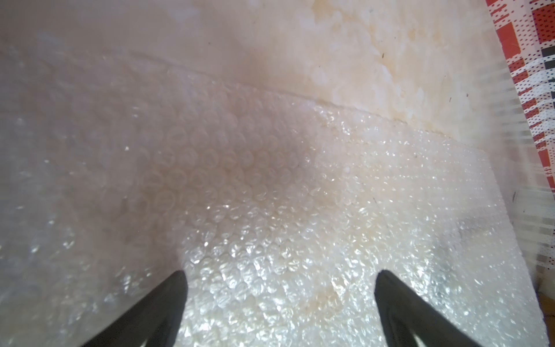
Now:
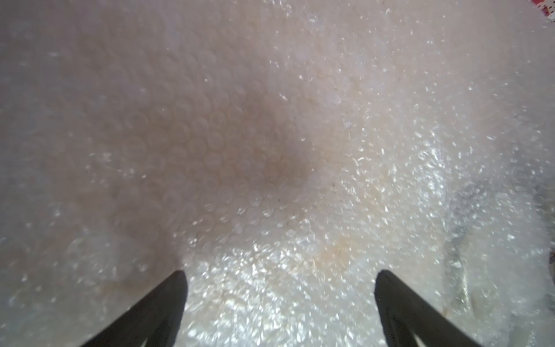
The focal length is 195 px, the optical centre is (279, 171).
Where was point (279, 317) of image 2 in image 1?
out of view
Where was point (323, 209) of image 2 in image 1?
[321, 253]
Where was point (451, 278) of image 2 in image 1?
hidden
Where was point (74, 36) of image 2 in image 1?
[92, 92]
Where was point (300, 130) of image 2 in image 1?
[303, 177]
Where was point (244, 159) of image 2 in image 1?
[249, 207]
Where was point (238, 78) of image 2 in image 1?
[248, 129]
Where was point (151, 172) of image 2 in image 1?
[157, 223]
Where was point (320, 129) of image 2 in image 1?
[322, 175]
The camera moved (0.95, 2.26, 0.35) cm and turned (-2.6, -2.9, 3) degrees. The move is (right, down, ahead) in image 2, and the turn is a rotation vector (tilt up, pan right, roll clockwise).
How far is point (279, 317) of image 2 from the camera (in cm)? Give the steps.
In image 1: out of view, so can't triangulate
Depth by eye ≈ 13.3 cm
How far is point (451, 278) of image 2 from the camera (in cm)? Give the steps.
In image 1: hidden, so can't triangulate
Depth by eye ≈ 22.8 cm
